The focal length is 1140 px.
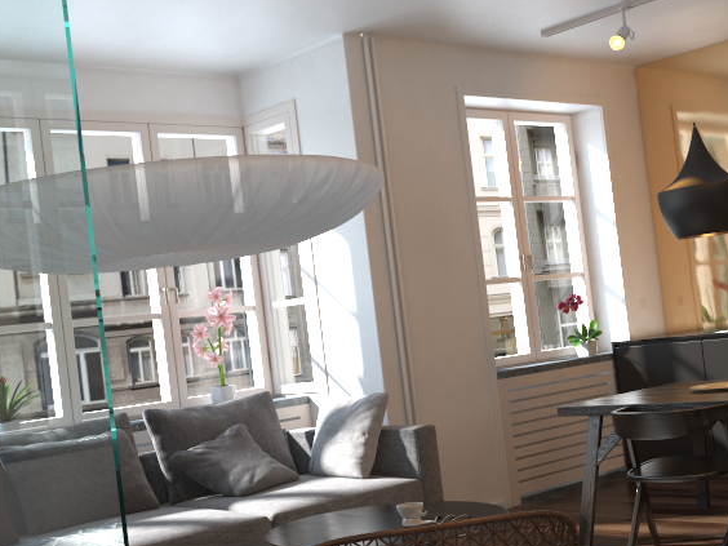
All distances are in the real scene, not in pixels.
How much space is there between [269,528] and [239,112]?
3.01 meters

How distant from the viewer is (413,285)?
21.3 feet

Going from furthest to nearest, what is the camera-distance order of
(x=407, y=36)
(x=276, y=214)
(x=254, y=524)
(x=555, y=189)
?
(x=555, y=189), (x=407, y=36), (x=254, y=524), (x=276, y=214)

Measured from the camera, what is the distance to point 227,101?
6952 millimetres

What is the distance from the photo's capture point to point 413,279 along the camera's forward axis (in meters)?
6.51

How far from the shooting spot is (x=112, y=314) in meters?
53.8

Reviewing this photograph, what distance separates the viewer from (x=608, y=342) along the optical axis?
26.3 ft

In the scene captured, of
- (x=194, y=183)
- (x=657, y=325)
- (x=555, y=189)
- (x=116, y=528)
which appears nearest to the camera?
(x=116, y=528)

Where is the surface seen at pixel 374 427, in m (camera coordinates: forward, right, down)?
(5.64, 0.05, 0.77)

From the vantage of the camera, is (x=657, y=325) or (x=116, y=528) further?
(x=657, y=325)

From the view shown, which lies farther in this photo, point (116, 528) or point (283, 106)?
point (283, 106)

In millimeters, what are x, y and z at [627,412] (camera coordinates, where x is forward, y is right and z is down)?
(5206, 1182, 629)

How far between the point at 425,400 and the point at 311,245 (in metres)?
1.10

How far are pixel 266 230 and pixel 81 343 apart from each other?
1556mm

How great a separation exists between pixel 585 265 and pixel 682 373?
1091 millimetres

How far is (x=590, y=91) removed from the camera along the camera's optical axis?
7.93m

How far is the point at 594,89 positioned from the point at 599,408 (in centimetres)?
324

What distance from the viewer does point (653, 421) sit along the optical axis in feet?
15.9

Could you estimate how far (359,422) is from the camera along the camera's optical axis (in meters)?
5.67

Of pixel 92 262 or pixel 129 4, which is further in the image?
pixel 129 4

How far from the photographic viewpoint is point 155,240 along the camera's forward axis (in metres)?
3.23

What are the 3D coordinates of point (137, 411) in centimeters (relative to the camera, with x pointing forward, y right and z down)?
(622, -125, 76)

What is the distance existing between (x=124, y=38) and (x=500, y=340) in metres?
46.7
